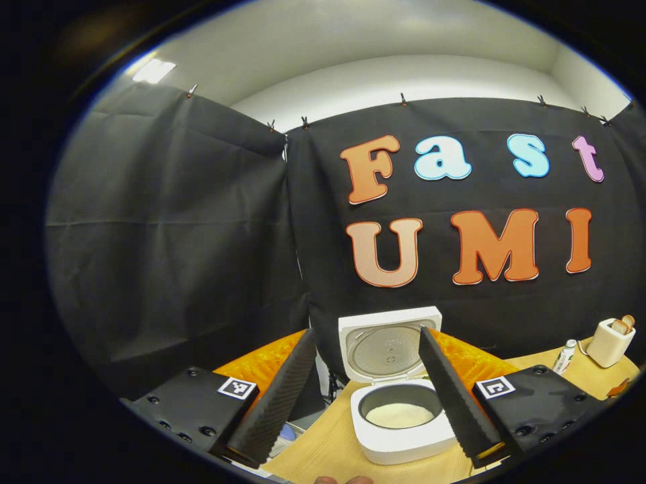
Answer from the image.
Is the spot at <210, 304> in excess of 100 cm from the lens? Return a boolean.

false

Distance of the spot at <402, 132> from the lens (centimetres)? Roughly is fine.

77 cm

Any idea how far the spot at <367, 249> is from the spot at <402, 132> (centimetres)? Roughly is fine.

60 cm

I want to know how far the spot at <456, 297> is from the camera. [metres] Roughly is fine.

0.66 m

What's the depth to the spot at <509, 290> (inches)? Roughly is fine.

22 in

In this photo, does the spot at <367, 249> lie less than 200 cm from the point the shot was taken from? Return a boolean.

true

